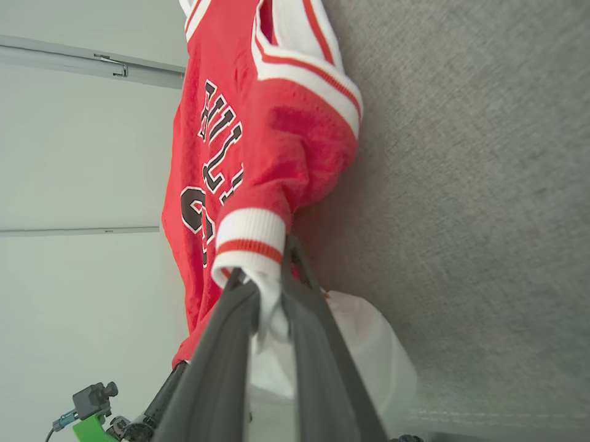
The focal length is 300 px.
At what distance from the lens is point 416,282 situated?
0.132 m

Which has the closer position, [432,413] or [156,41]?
[432,413]

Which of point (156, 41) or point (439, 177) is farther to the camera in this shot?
point (156, 41)

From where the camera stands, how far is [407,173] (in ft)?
0.404

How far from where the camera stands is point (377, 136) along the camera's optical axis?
0.130 meters

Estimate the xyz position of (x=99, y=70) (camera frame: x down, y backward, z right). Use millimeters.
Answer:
(-361, -665, -464)

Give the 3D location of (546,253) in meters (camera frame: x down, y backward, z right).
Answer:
(0.010, -0.096, 0.074)

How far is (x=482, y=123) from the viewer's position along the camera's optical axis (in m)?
0.100

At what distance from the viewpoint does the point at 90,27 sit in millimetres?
587

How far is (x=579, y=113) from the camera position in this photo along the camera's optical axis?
0.270 feet

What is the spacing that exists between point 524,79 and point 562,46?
0.42 inches

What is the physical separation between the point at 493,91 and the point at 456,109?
11 millimetres

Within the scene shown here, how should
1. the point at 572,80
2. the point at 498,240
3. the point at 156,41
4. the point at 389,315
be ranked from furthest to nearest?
the point at 156,41 → the point at 389,315 → the point at 498,240 → the point at 572,80

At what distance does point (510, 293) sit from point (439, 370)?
0.054m

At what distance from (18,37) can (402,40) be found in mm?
817

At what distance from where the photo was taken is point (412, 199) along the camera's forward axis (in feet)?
0.406

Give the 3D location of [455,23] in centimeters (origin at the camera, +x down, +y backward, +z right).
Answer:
(-6.3, -10.0, 5.1)

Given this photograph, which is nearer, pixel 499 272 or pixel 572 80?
pixel 572 80

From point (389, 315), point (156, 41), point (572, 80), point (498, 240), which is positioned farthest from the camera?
point (156, 41)

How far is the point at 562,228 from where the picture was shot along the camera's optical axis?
9.1 cm

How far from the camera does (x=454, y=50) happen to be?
0.335 ft

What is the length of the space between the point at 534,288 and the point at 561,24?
0.245ft

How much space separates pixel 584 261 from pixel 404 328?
7.3 centimetres
